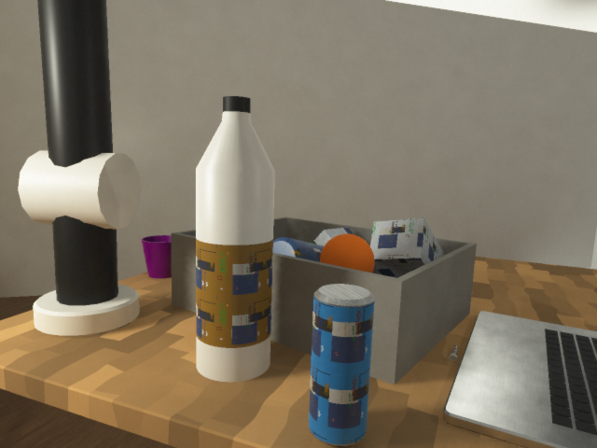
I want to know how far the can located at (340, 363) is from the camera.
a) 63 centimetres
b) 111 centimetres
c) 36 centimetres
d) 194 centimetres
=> c
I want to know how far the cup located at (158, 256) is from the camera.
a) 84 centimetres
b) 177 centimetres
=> a
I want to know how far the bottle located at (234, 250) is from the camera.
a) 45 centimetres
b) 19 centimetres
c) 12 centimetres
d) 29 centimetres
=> a
